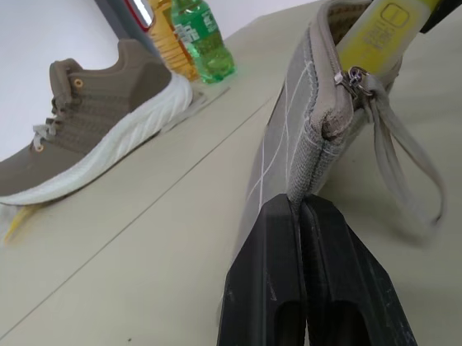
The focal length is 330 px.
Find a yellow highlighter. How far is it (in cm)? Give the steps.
Position in the image: (391, 22)
Edge pixels: (373, 2), (415, 35)
Apparent span = √((415 - 373)² + (35 - 2)²) = 53 px
Actual span ≈ 2.2 cm
Distance = focal length × actual span / apparent span = 330 × 2.2 / 53 = 13.7 cm
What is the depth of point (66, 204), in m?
0.354
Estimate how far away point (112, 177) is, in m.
0.360
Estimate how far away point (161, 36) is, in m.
0.525
